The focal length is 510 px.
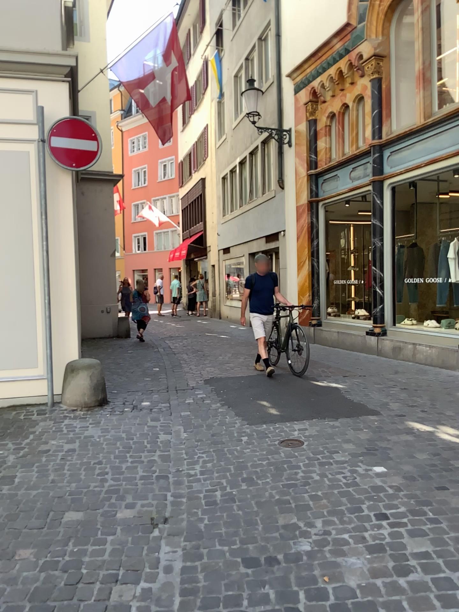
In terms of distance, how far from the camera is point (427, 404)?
16.1ft

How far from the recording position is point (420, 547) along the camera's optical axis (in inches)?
97.0

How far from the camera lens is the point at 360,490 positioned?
10.2ft

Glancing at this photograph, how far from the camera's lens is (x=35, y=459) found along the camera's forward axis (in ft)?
12.4

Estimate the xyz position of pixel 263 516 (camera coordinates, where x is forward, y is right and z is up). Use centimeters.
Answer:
(285, 18, -120)

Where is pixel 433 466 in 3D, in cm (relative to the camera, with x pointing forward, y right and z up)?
(345, 138, -111)

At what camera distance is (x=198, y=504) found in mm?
3037

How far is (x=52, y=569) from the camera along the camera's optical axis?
239 centimetres

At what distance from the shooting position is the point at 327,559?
7.90 ft

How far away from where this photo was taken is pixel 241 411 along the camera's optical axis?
4945 millimetres

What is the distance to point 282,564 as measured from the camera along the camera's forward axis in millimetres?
2391

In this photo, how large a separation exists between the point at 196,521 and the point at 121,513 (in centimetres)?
45

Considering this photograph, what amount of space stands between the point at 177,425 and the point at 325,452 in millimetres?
1429

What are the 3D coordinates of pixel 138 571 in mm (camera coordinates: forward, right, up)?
(2383, -432, -1258)
